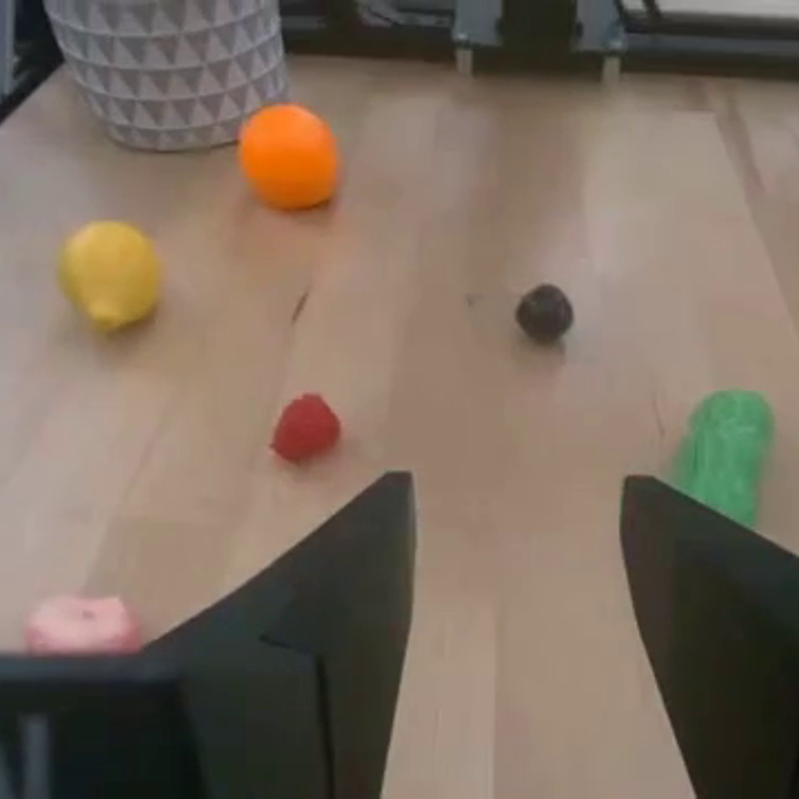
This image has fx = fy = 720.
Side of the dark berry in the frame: right.
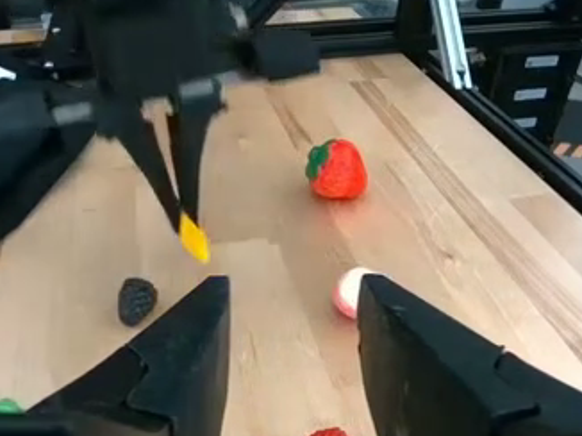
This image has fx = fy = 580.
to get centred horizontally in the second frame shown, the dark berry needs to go right.
